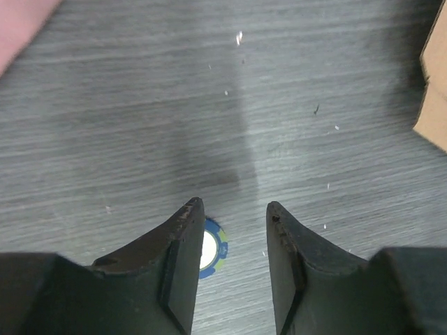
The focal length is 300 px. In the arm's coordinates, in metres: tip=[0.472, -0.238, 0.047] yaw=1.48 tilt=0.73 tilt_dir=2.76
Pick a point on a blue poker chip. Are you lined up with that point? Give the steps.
Blue poker chip: at (215, 247)
Spot straight below the gripper: (223, 193)
Error right in the image ≈ -0.005 m
Error up in the image ≈ -0.032 m
Image right, in the arm's axes = (cos(yaw), sin(yaw)) = (cos(1.48), sin(1.48)) = (0.091, 0.996)
Image up, in the arm's axes = (-sin(yaw), cos(yaw)) = (-0.996, 0.091)
Move = error right × image right + error up × image up = -0.005 × (0.091, 0.996) + (-0.032) × (-0.996, 0.091) = (0.031, -0.008) m
New position = tip + move = (0.472, -0.238) + (0.031, -0.008) = (0.503, -0.246) m
Distance to move = √(0.031² + (-0.008)²) = 0.032 m
Lined up (within 0.02 m)? 0.032 ≥ 0.02, so no
